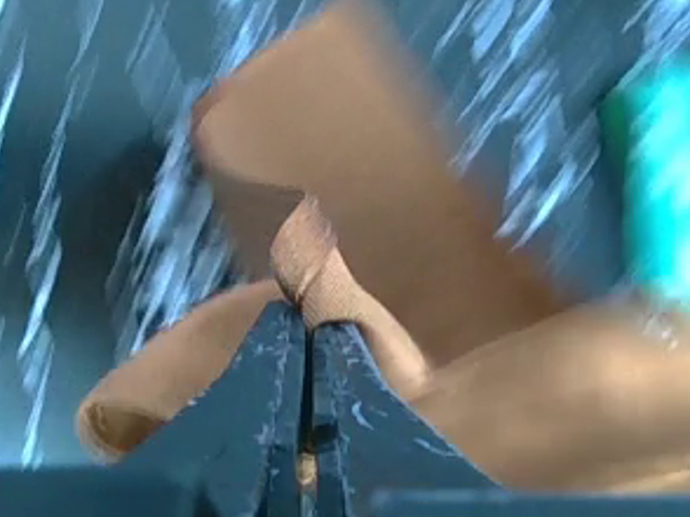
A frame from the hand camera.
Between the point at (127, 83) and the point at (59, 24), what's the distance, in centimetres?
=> 4.2 centimetres
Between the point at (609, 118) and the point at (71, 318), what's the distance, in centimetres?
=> 39.5 centimetres
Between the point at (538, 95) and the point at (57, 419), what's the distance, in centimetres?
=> 36.4 centimetres
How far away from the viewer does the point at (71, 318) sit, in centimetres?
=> 42.2 centimetres
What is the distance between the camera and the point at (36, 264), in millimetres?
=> 415 millimetres
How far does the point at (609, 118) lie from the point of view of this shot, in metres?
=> 0.633 metres
